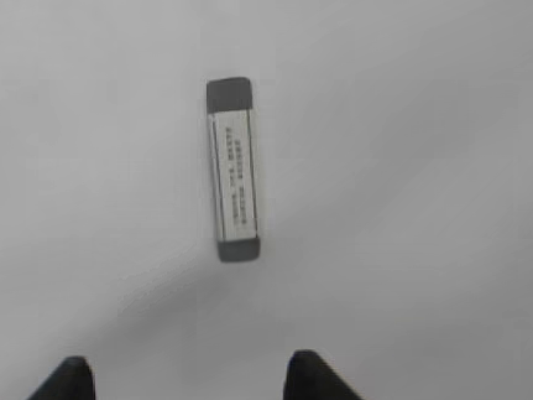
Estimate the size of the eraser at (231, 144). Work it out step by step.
True size ~ 6.2 cm
Endpoints: (228, 78), (237, 261)
Size in the image = sqrt((237 - 228)**2 + (261 - 78)**2) = 183 px
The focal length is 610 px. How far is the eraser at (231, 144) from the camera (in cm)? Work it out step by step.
Depth = focal length * true size / size in the image = 610 * 6.2 / 183 = 20.7 cm
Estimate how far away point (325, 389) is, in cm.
10.2
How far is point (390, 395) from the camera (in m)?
0.236
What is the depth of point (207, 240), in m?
0.216
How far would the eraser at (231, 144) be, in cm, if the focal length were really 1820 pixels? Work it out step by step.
Depth = focal length * true size / size in the image = 1820 * 6.2 / 183 = 61.7 cm
